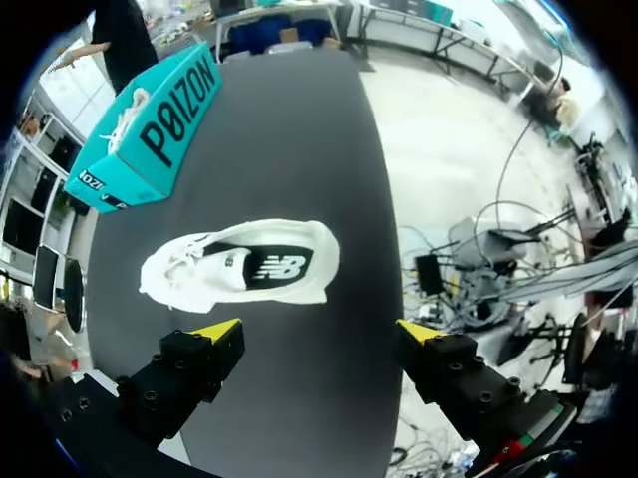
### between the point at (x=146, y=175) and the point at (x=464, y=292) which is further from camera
the point at (x=464, y=292)

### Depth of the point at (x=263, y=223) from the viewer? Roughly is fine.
approximately 22 cm

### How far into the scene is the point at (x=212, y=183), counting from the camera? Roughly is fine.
approximately 32 cm

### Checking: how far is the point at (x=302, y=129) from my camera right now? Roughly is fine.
approximately 35 cm

